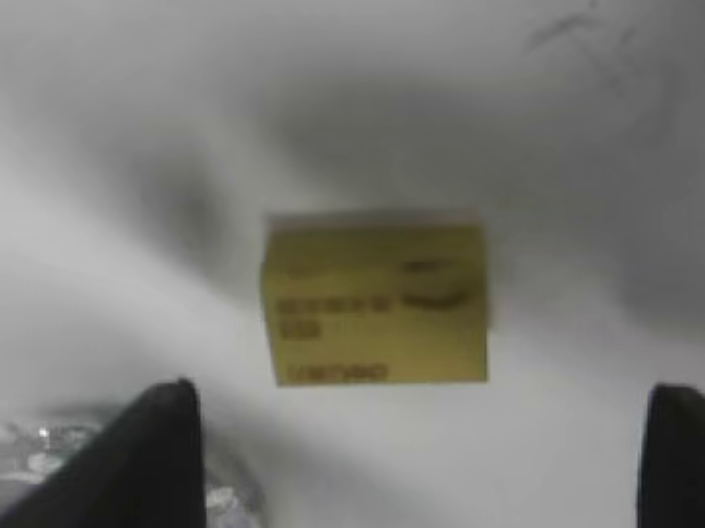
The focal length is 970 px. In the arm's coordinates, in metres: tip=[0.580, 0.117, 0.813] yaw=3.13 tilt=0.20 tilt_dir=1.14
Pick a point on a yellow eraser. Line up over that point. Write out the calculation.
Yellow eraser: pixel (378, 300)
Spot straight below the gripper: (430, 340)
Gap right in the picture ≈ -0.007 m
Gap up in the picture ≈ 0.007 m
Picture right, in the arm's axes = (cos(yaw), sin(yaw)) = (cos(3.13), sin(3.13)) = (-1.000, 0.012)
Picture up, in the arm's axes = (-sin(yaw), cos(yaw)) = (-0.012, -1.000)
Move = gap right × picture right + gap up × picture up = -0.007 × (-1.000, 0.012) + 0.007 × (-0.012, -1.000) = (0.007, -0.007) m
Goal = tip + move = (0.580, 0.117) + (0.007, -0.007) = (0.587, 0.110) m
Length of the move = √(0.007² + (-0.007)²) = 0.010 m
Already lined up (within 0.02 m)? 0.010 < 0.02, so yes
